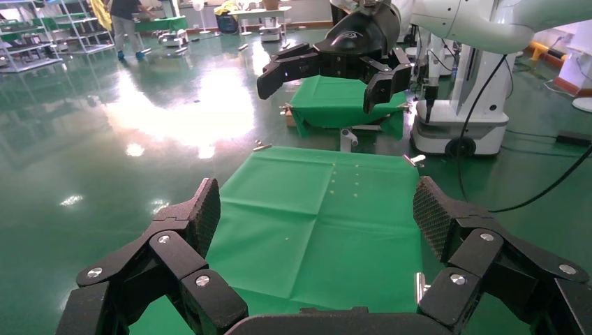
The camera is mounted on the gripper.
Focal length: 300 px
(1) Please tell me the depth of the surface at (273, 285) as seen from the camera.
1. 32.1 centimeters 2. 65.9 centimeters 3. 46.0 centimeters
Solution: 2. 65.9 centimeters
